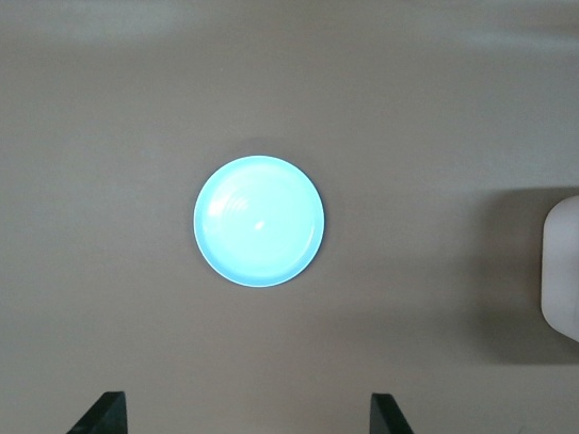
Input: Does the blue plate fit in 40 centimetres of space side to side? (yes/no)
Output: Yes
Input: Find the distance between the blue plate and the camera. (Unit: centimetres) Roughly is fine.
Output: ~60 centimetres
